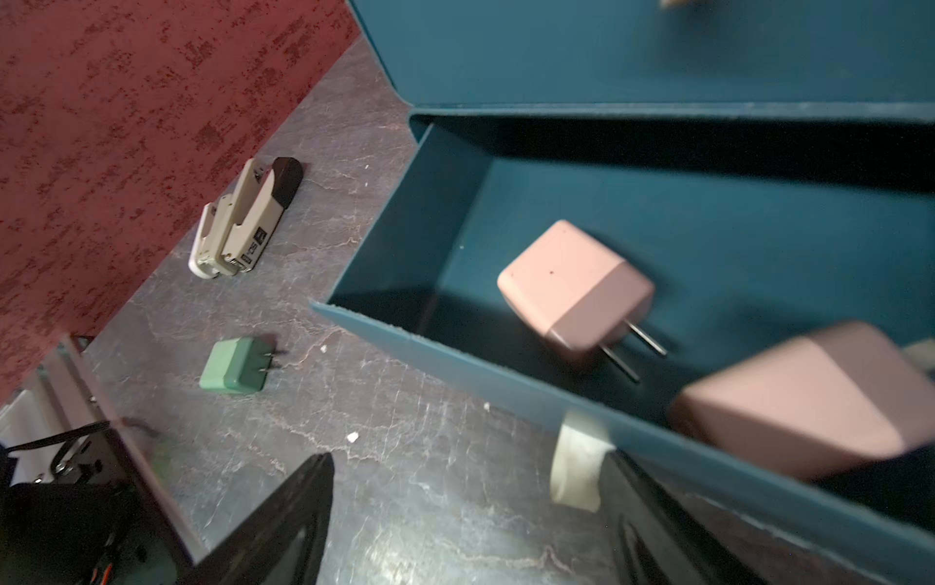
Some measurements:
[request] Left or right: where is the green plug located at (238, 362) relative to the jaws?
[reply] I'd say left.
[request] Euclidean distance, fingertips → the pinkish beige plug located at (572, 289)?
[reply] 73mm from the fingertips.
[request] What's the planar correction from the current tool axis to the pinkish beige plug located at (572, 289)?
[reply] Shift 42mm to the right and 30mm up.
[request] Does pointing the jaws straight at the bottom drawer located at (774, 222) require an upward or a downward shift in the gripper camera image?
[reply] The gripper should go up.
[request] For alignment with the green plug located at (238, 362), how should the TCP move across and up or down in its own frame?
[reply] The gripper should go 188mm to the left and 87mm down.
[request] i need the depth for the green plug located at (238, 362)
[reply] Roughly 273mm from the viewpoint.
